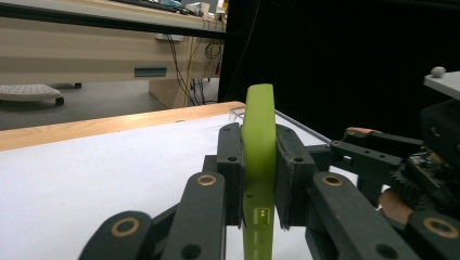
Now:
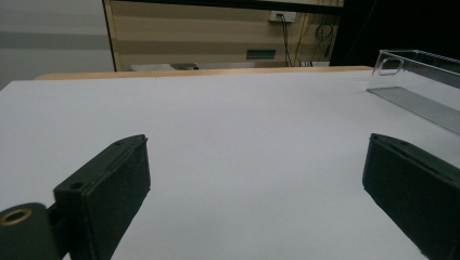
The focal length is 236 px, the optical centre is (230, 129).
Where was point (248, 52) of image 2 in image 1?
[136, 70]
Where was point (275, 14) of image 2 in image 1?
[161, 34]
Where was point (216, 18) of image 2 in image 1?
[92, 34]
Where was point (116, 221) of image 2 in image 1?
on the gripper
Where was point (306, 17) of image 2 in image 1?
[194, 37]
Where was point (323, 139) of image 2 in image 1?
hidden
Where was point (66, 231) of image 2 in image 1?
on the gripper
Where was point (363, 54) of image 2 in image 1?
[246, 75]
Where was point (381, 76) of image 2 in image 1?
hidden
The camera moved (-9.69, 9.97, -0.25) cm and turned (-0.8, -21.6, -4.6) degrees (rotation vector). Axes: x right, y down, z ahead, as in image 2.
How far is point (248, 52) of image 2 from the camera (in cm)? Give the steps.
In image 1: (136, 70)
Lens distortion: small
Corrected for the turn = (136, 70) rotated by (0.8, 21.6, 4.6) degrees = (234, 67)
Parallax in y = 67 − 52 = 15 px
Pixels from centre = 67 − 129 = -62 px
Depth = (focal length × move down − pixels from centre × move ahead) / parallax = (236 × 9.97 − (-62) × (-0.25)) / 15 = (2352.92 − 15.5) / 15 = 2337.42 / 15 = 155.8 cm
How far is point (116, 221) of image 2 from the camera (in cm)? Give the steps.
In image 1: it moves with the camera, so can't triangulate
Estimated depth ≈ 7.0 cm
